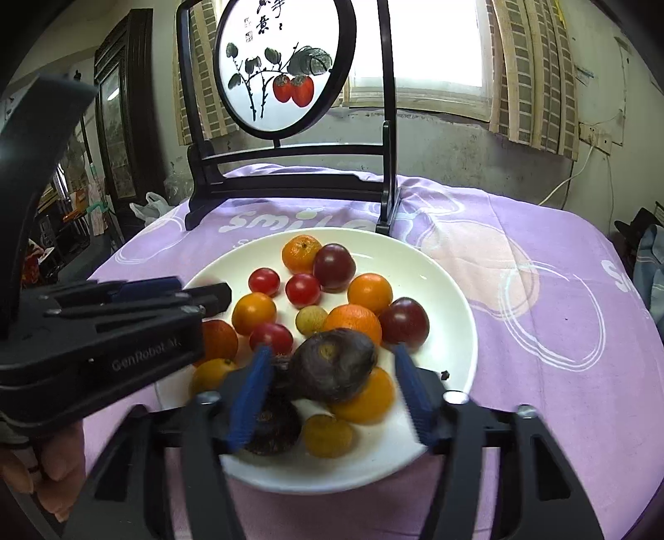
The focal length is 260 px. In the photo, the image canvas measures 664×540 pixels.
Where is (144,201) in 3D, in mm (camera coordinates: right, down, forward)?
(-1077, -463, 1111)

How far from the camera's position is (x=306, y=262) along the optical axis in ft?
0.82

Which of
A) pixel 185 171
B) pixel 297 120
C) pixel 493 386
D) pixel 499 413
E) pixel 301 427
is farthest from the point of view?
pixel 185 171

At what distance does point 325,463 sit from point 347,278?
0.513 feet

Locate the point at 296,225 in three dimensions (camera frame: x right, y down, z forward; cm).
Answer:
(-5.1, -7.9, 34.6)

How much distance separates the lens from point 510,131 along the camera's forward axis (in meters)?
0.49

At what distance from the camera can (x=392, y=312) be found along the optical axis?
17.5 cm

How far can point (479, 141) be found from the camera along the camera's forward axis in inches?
27.37

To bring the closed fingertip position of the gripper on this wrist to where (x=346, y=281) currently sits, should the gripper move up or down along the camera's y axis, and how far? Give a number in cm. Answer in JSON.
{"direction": "up", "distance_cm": 3.8}

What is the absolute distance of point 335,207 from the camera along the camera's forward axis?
1.239ft

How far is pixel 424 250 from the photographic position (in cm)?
28.5

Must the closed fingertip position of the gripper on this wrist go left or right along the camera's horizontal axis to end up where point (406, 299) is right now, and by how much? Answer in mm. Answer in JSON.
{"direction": "right", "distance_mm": 52}

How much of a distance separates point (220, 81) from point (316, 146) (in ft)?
0.81

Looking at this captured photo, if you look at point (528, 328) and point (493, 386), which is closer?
point (493, 386)

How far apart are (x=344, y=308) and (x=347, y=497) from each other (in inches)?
4.87

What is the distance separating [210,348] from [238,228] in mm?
244

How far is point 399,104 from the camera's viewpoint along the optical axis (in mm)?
719

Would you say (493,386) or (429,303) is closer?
(493,386)

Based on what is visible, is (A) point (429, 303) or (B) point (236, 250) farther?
(B) point (236, 250)

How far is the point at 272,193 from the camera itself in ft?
1.29

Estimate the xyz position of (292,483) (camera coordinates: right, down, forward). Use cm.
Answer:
(-2.0, 9.9, 9.7)

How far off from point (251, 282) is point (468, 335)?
0.19m

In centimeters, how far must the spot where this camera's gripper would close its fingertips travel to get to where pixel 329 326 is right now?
3.6

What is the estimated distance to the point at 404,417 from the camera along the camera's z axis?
144 millimetres

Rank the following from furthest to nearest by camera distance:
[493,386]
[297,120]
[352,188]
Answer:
1. [352,188]
2. [297,120]
3. [493,386]

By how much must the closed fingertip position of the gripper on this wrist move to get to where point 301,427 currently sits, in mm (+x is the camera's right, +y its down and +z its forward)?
(-20, 50, 6)

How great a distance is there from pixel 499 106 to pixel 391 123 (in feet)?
1.97
